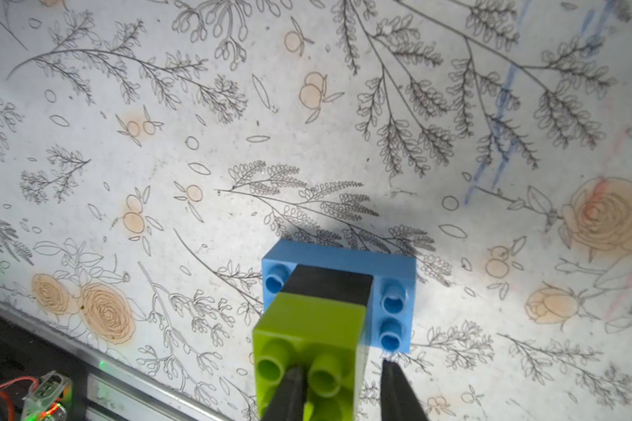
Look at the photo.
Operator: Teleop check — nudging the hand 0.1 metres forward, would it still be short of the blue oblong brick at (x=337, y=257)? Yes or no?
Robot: no
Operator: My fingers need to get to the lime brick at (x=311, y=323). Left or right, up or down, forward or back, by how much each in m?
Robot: 0.01 to the left, 0.01 up, 0.01 forward
